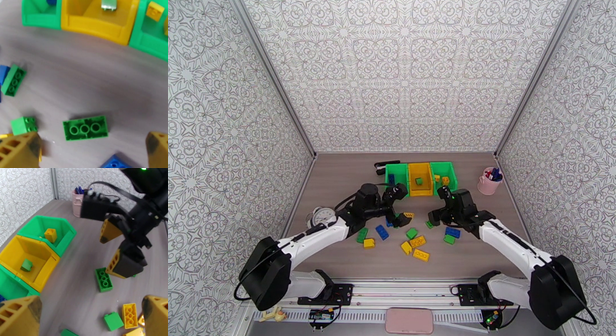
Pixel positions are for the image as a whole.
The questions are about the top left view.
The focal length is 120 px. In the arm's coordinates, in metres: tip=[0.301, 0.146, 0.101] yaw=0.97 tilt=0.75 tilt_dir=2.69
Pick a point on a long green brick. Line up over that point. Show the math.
Long green brick: pixel (85, 127)
Going straight down, the gripper lands at: (103, 129)
Error right in the image: about -0.027 m
Error up in the image: about 0.002 m
Image right, in the arm's axes = (cos(yaw), sin(yaw)) = (cos(0.97), sin(0.97)) = (0.565, 0.825)
Image up, in the arm's axes = (-sin(yaw), cos(yaw)) = (-0.825, 0.565)
Move = error right * image right + error up * image up = -0.027 * (0.565, 0.825) + 0.002 * (-0.825, 0.565) = (-0.017, -0.021) m
Goal = tip + move = (0.301, 0.146) + (-0.017, -0.021) = (0.284, 0.125) m
Distance to move = sqrt((-0.017)^2 + (-0.021)^2) = 0.027 m
Already lined up (within 0.02 m)? 0.027 >= 0.02, so no
